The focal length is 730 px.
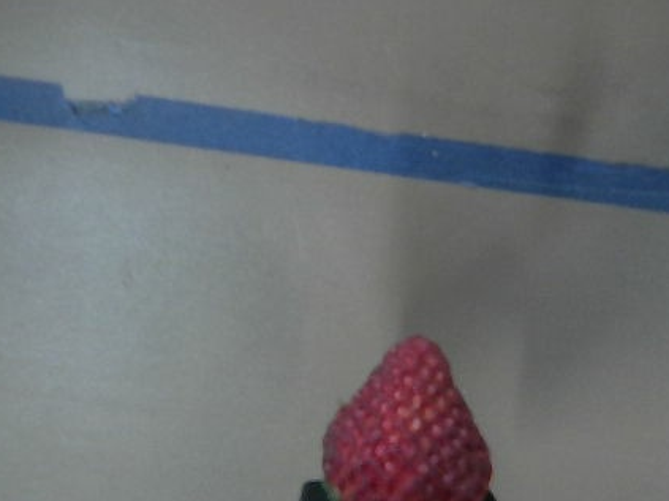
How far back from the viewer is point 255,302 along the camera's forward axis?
7.04 inches

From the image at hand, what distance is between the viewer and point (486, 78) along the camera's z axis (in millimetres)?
160

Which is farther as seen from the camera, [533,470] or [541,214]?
[533,470]

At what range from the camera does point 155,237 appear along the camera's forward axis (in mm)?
174

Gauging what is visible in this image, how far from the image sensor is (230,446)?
19.3 cm

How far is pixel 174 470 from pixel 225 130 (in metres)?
0.09

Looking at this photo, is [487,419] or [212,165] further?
[487,419]

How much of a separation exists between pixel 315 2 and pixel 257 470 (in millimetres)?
119

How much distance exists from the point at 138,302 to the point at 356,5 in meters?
0.09

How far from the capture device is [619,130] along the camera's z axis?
16.3cm

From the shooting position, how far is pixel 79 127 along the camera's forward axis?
0.17 metres

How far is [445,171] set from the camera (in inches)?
6.58

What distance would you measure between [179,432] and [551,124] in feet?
0.39

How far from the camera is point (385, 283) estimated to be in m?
0.18

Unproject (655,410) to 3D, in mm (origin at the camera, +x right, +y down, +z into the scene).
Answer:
(83, 41, 188)

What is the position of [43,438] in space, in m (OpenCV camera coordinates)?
(-0.077, 0.050, 0.193)

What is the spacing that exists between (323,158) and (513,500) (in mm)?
107

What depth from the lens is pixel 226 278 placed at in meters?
0.18

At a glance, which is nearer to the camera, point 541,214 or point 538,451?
point 541,214

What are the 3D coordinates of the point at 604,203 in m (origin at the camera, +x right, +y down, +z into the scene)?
(0.062, -0.011, 0.169)

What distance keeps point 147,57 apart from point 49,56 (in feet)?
0.07
